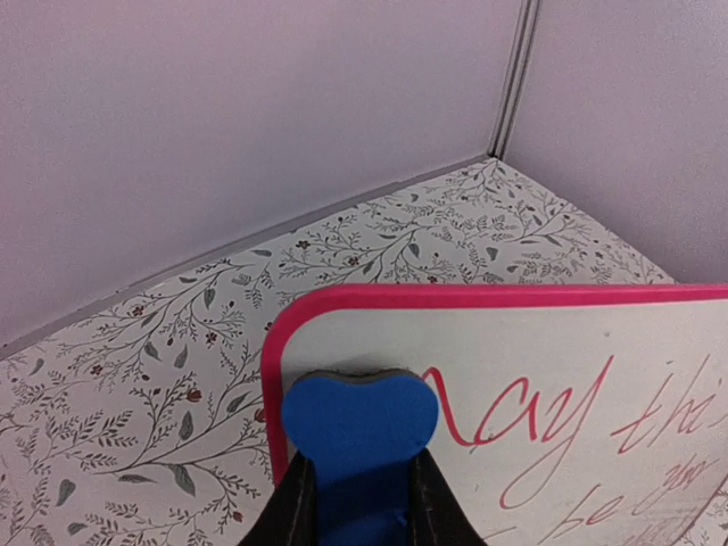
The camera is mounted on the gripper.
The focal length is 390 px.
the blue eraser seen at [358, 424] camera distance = 0.08 metres.
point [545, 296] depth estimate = 0.11 metres.
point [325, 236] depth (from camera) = 0.55 metres.
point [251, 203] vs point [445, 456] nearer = Point [445, 456].
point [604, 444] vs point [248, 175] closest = Point [604, 444].
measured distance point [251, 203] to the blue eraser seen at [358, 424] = 0.48 metres.
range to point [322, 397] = 0.09 metres.
